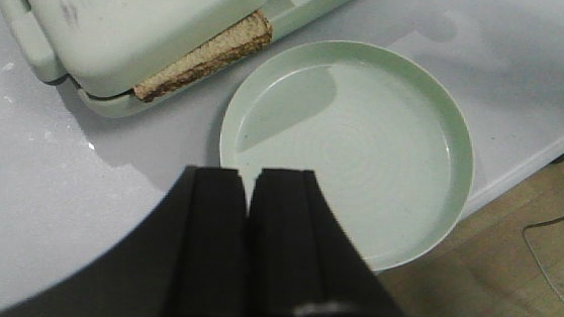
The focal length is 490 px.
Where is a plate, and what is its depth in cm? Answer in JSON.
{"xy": [348, 111], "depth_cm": 39.7}
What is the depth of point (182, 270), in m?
0.078
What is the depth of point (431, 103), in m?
0.390
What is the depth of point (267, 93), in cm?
40.7
